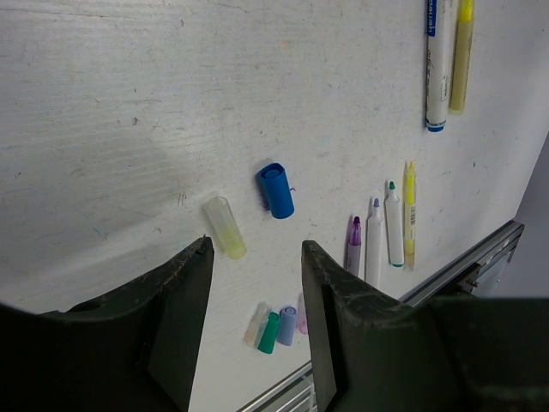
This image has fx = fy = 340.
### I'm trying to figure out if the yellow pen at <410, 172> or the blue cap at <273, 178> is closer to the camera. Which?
blue cap

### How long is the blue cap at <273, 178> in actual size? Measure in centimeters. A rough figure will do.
3

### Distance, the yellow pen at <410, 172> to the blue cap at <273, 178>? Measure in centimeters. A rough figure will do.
17

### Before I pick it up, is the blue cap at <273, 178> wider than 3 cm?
No.

